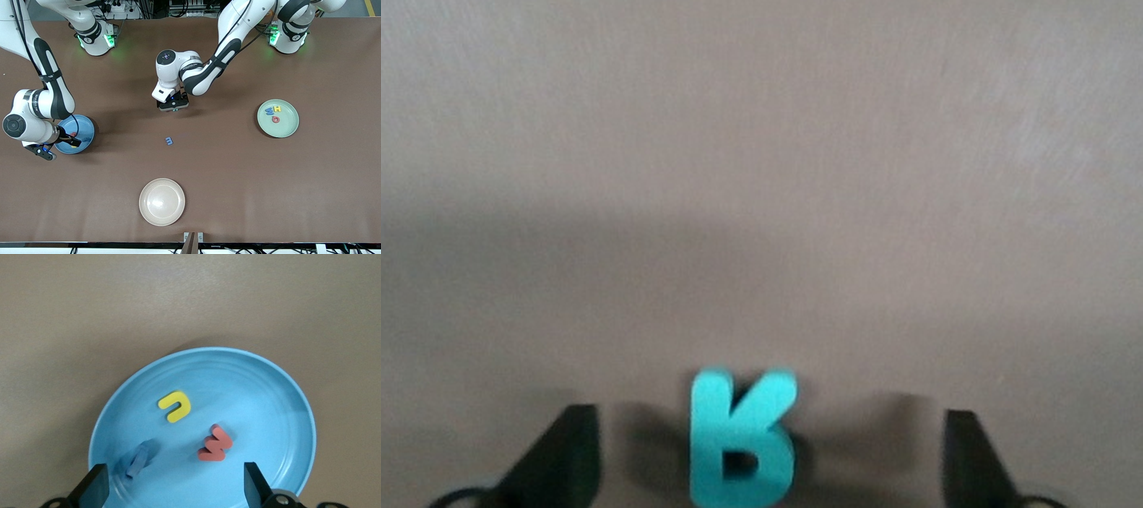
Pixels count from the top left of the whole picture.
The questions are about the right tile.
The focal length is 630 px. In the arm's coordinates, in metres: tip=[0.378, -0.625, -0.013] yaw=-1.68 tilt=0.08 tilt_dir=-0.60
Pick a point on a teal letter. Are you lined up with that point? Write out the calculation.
Teal letter: pixel (741, 443)
Where the gripper would land: (771, 444)
Gap right in the image ≈ -0.007 m
Gap up in the image ≈ 0.005 m
Image right, in the arm's axes = (cos(yaw), sin(yaw)) = (cos(-1.68), sin(-1.68)) = (-0.109, -0.994)
Image up, in the arm's axes = (-sin(yaw), cos(yaw)) = (0.994, -0.109)
Move = gap right · image right + gap up · image up = -0.007 · (-0.109, -0.994) + 0.005 · (0.994, -0.109) = (0.006, 0.006) m
Target = tip + move = (0.378, -0.625) + (0.006, 0.006) = (0.384, -0.619) m
Distance to move = √(0.006² + 0.006²) = 0.008 m
Lined up (within 0.02 m)? 0.008 < 0.02, so yes
